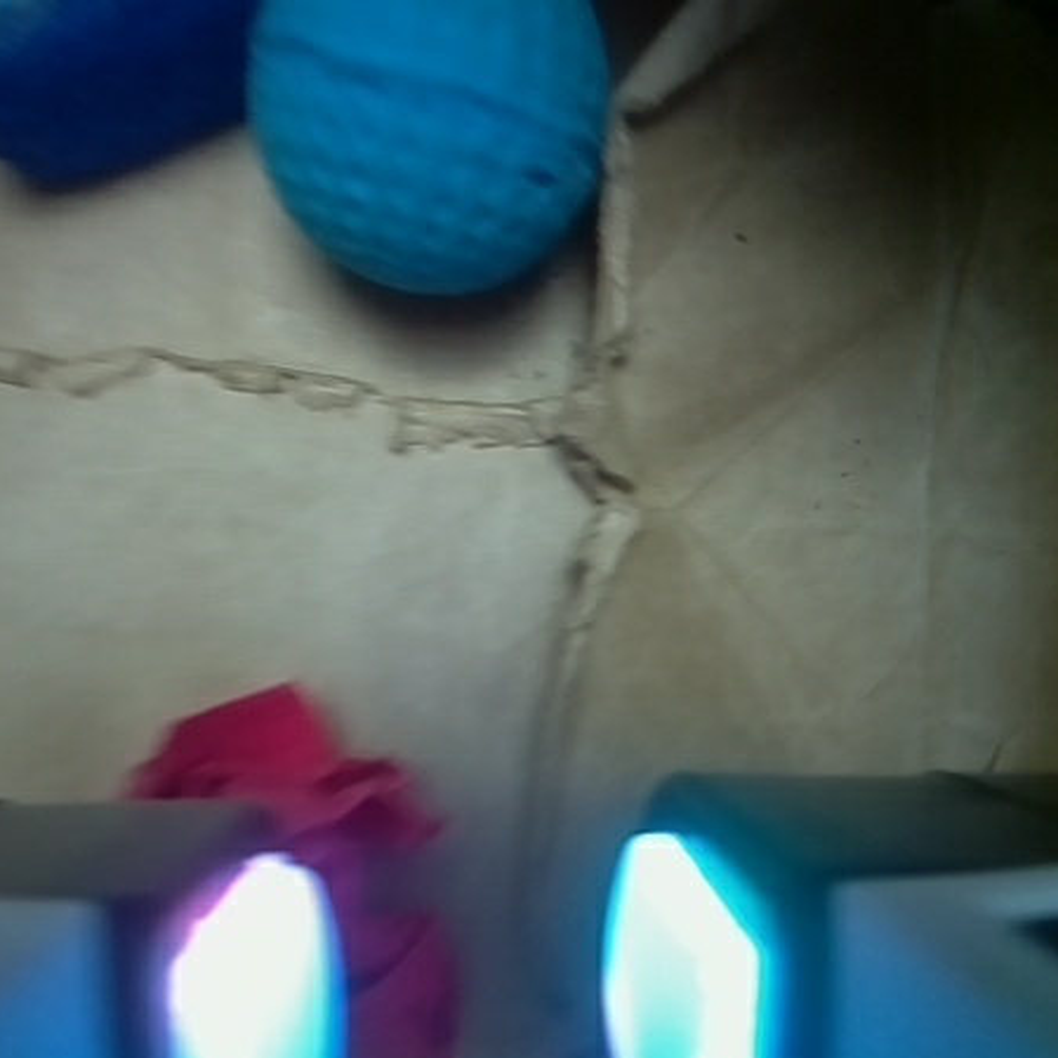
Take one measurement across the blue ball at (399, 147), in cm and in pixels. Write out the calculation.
Real span ≈ 3.6 cm
Edges: (260, 147), (602, 147)
Span in the image = 602 − 260 = 342 px
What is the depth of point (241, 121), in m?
0.11
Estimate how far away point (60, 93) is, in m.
0.09
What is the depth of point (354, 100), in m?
0.07
